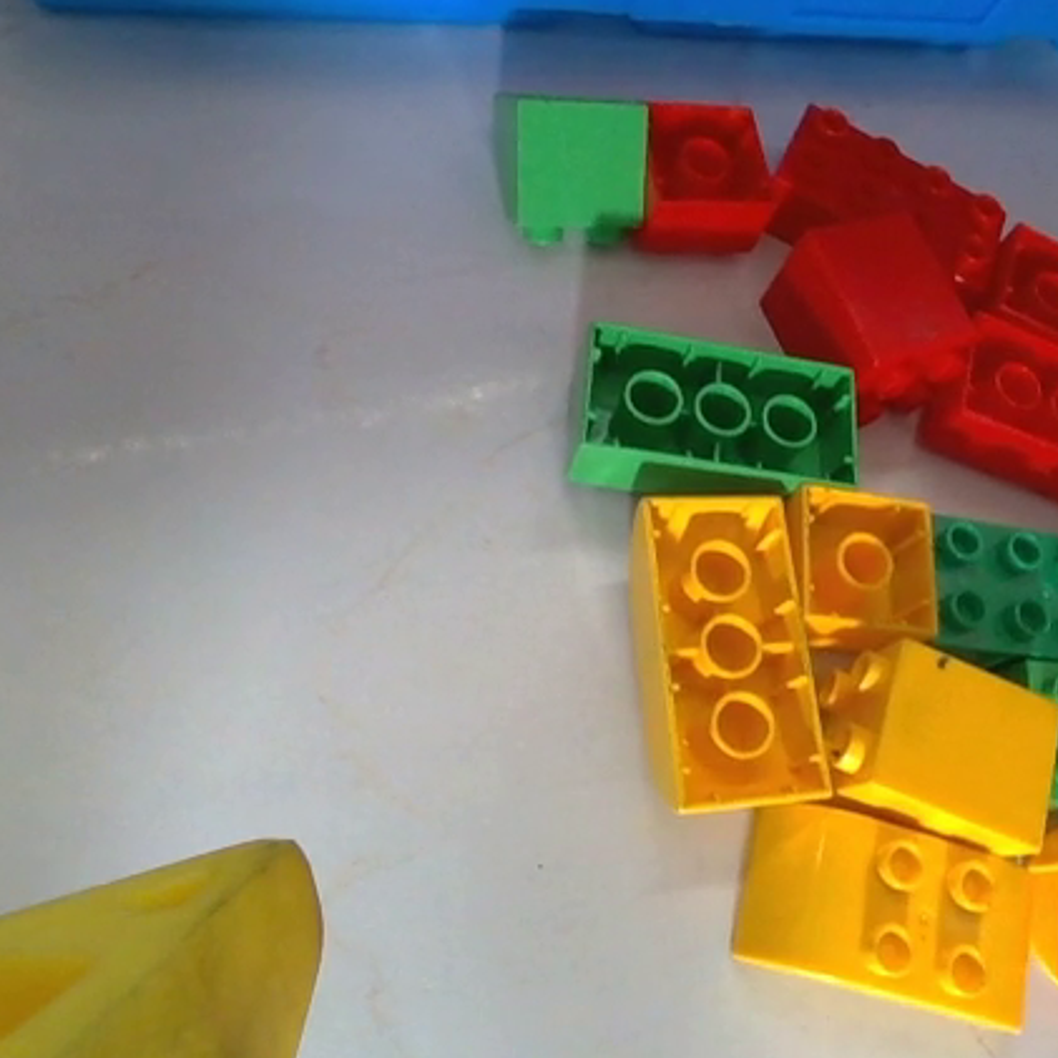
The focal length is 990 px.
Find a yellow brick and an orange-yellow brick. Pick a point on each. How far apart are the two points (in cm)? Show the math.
Yellow brick: at (719, 642), depth: about 20.4 cm
Orange-yellow brick: at (855, 900), depth: about 19.2 cm
Difference across the image: about 5.5 cm
Depth difference = 20.4 - 19.2 = 1.2 cm
Total distance = sqrt(difference across the image^2 + depth difference^2) = sqrt(5.5^2 + 1.2^2) = 5.6 cm
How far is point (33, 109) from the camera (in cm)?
22.4
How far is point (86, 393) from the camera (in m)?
0.204
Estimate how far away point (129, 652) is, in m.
0.189
